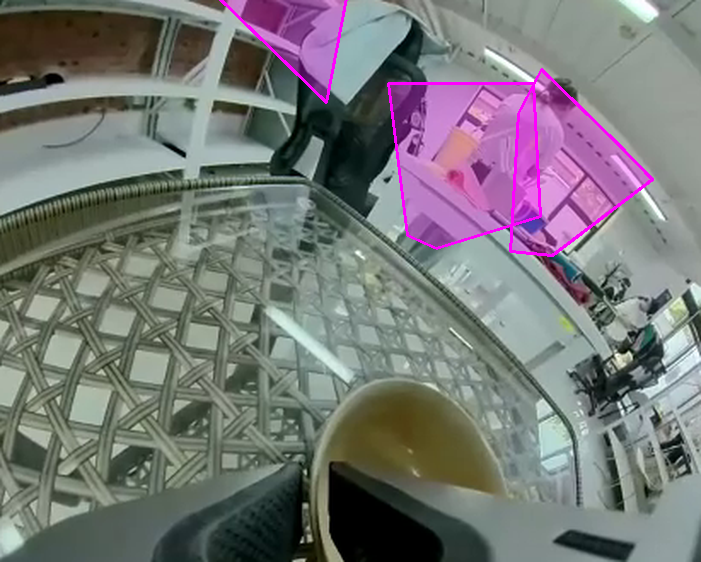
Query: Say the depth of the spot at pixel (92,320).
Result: 4.6 in
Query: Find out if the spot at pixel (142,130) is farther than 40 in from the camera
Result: Yes
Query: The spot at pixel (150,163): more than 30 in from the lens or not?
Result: Yes
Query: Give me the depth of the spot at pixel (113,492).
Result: 2.5 in
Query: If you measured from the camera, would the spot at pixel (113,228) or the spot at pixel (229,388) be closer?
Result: The spot at pixel (229,388)
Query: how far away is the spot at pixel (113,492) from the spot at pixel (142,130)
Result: 88.7 in
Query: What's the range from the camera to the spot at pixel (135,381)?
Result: 4.3 in
